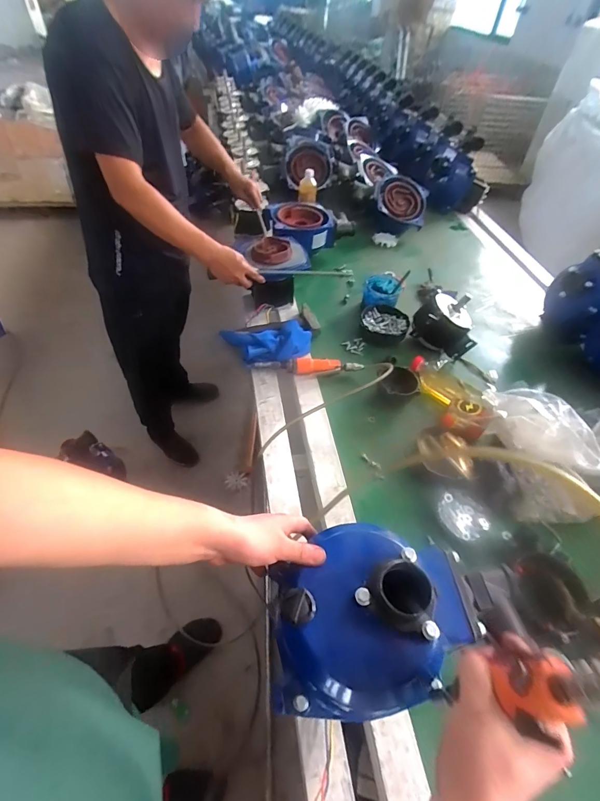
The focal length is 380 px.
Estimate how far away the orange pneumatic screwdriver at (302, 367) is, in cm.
100.6
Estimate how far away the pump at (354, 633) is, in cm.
45.8
